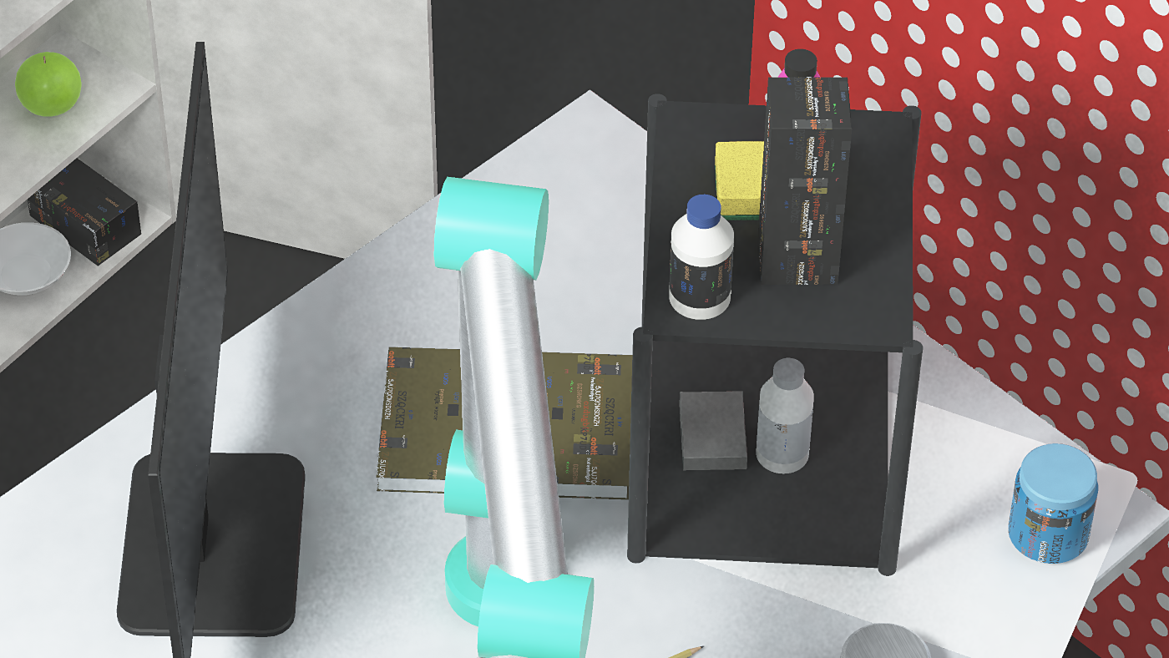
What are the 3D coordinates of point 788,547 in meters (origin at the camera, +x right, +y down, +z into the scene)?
(0.198, 0.212, 3.437)

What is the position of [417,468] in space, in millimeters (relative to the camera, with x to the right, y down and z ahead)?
(-164, 137, 3481)

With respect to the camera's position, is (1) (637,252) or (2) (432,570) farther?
(1) (637,252)

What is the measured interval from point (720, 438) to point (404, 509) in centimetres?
31.9

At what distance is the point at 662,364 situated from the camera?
3.590 meters

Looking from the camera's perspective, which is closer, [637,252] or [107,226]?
[637,252]

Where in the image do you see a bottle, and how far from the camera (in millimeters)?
(701, 260), 3145 millimeters

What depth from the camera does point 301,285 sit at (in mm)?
4629

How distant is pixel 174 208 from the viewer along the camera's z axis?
4685 millimetres

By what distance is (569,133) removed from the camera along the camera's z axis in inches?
150.21

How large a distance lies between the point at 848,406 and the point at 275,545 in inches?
23.28

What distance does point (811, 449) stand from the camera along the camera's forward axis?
3518 millimetres

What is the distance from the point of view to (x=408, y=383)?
355.3 cm

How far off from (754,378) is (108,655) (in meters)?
0.708

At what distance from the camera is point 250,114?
4.503 metres

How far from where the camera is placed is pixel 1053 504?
3.367 meters

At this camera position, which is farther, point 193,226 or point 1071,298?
point 1071,298

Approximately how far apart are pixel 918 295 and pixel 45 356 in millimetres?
1165
